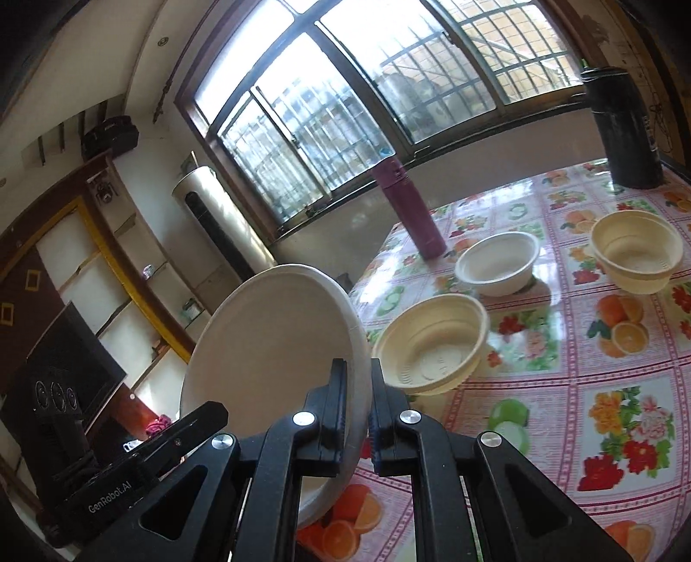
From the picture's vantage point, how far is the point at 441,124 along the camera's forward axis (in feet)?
4.07

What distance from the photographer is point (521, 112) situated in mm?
871

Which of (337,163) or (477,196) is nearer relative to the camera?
(477,196)

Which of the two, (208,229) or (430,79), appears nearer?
(430,79)

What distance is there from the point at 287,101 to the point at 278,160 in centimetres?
49.0

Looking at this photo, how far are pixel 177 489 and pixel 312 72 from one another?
1.88 m

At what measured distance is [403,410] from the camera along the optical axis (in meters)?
0.08

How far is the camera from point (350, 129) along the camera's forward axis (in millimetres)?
1414

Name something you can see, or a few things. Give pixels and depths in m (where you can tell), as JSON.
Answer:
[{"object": "floral tablecloth", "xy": [605, 389]}, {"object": "white bowl", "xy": [496, 263], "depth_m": 0.367}]

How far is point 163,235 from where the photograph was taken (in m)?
1.66

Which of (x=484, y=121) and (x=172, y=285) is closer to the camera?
(x=484, y=121)

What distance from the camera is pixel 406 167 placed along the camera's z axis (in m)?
1.29

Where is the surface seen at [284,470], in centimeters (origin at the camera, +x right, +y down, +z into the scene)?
(-1.6, 4.2, 5.3)

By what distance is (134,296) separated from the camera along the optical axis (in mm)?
1488

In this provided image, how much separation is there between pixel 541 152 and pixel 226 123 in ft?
7.31

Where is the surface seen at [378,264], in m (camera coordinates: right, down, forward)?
(0.065, -0.082, 0.653)

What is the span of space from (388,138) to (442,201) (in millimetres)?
490

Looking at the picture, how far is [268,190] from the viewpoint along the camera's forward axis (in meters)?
2.03
